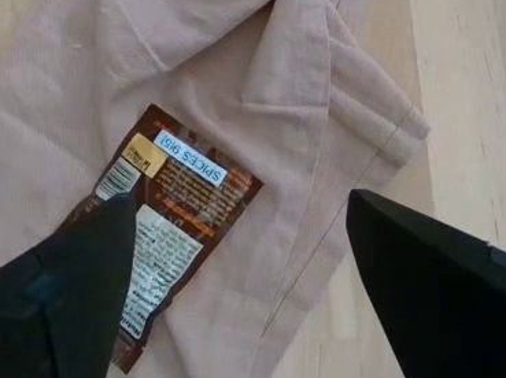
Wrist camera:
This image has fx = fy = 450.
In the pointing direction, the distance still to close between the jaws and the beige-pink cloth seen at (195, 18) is 16 cm.
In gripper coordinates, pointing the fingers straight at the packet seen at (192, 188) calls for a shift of 1 cm left and 5 cm down.
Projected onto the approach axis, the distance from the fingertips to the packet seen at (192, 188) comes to 12 cm.
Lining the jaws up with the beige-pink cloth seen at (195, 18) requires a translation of 1 cm left and 3 cm up.
